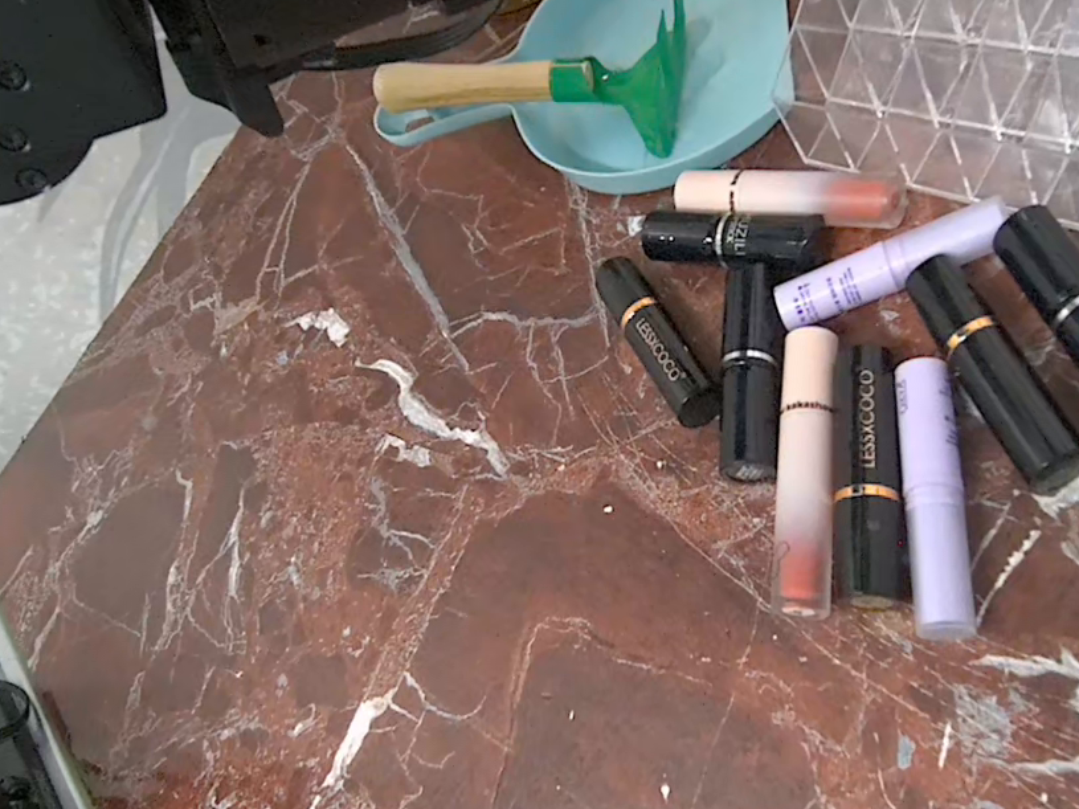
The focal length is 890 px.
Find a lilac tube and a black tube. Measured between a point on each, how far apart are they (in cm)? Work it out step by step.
Lilac tube: pixel (861, 280), depth ~ 31.2 cm
Black tube: pixel (1012, 400), depth ~ 26.5 cm
Difference in the image plane ~ 5.2 cm
Depth difference = 31.2 - 26.5 = 4.7 cm
Straight-line distance = sqrt(difference in the image plane**2 + depth difference**2) = sqrt(5.2**2 + 4.7**2) = 7.0 cm
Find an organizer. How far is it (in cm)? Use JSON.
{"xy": [1046, 36], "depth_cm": 30.2}
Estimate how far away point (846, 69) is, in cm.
36.0
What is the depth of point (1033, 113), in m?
0.307
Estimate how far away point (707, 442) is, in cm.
33.3
